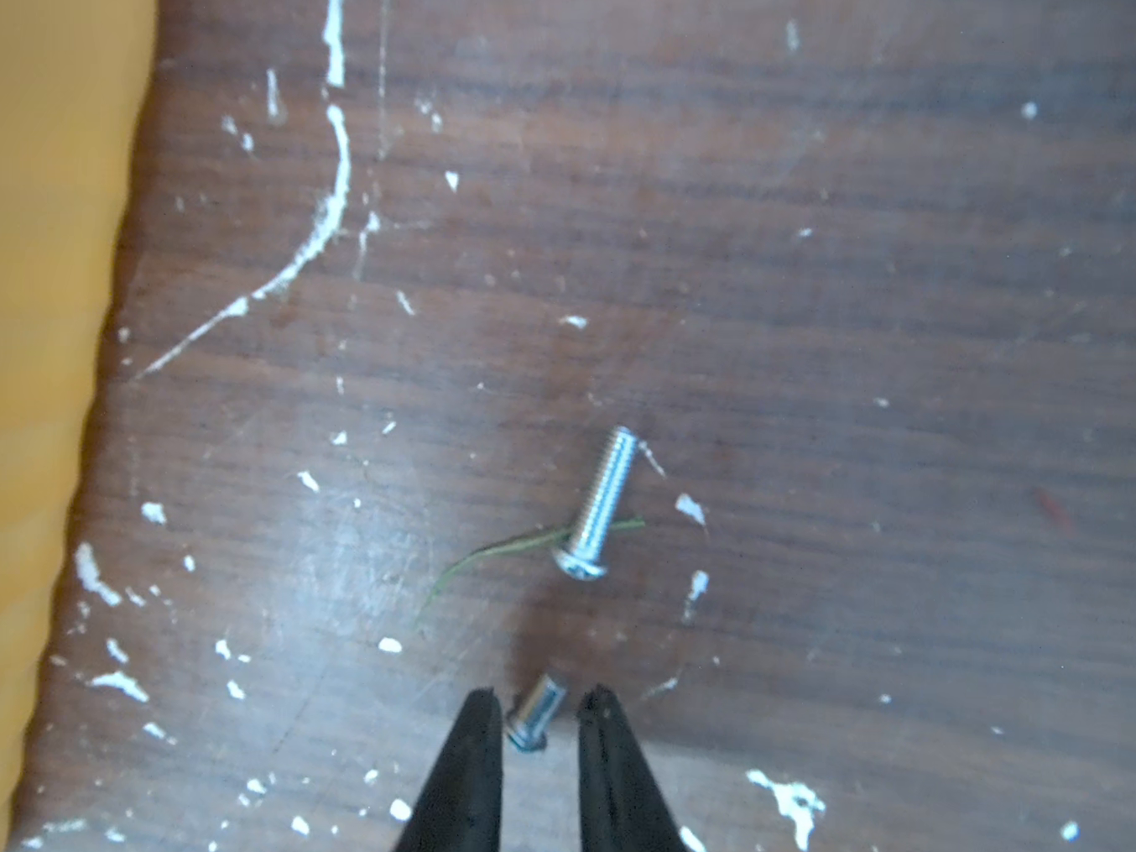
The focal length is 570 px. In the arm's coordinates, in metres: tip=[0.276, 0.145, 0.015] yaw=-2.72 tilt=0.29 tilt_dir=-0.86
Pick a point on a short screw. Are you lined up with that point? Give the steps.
Short screw: at (530, 718)
Spot straight below the gripper: (536, 701)
Gap right in the picture ≈ -0.001 m
Gap up in the picture ≈ -0.003 m
Picture right, in the arm's axes = (cos(yaw), sin(yaw)) = (cos(-2.72), sin(-2.72)) = (-0.912, -0.409)
Picture up, in the arm's axes = (-sin(yaw), cos(yaw)) = (0.409, -0.912)
Move = gap right × picture right + gap up × picture up = -0.001 × (-0.912, -0.409) + (-0.003) × (0.409, -0.912) = (0.000, 0.003) m
Target = tip + move = (0.276, 0.145) + (0.000, 0.003) = (0.276, 0.148) m
Length of the move = √(0.000² + 0.003²) = 0.003 m
Lined up (within 0.02 m)? 0.003 < 0.02, so yes
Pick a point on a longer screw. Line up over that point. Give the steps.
Longer screw: at (597, 510)
Spot straight below the gripper: (536, 701)
Gap right in the picture ≈ 0.011 m
Gap up in the picture ≈ 0.036 m
Picture right, in the arm's axes = (cos(yaw), sin(yaw)) = (cos(-2.72), sin(-2.72)) = (-0.912, -0.409)
Picture up, in the arm's axes = (-sin(yaw), cos(yaw)) = (0.409, -0.912)
Move = gap right × picture right + gap up × picture up = 0.011 × (-0.912, -0.409) + 0.036 × (0.409, -0.912) = (0.005, -0.037) m
Target = tip + move = (0.276, 0.145) + (0.005, -0.037) = (0.281, 0.108) m
Length of the move = √(0.005² + (-0.037)²) = 0.037 m
Lined up before moving (within 0.02 m)? 0.037 ≥ 0.02, so no
